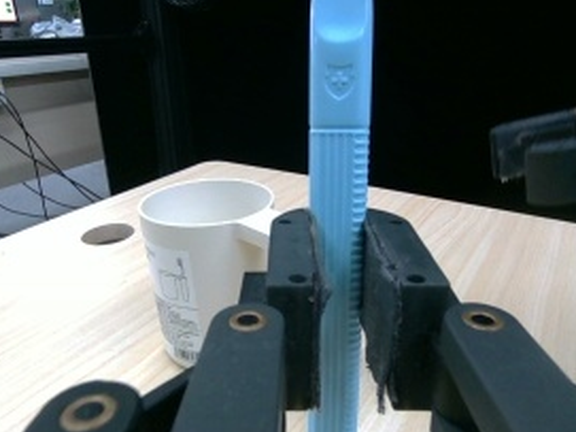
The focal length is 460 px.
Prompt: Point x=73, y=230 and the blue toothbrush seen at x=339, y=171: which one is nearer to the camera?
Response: The blue toothbrush seen at x=339, y=171.

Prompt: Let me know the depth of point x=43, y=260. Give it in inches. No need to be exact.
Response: Approx. 16 inches.

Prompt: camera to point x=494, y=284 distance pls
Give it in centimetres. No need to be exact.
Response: Approx. 36 centimetres.

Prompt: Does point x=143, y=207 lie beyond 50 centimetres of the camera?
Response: No.

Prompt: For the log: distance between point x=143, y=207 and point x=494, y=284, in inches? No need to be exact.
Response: Approx. 10 inches.

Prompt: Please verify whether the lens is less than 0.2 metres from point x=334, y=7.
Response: Yes.

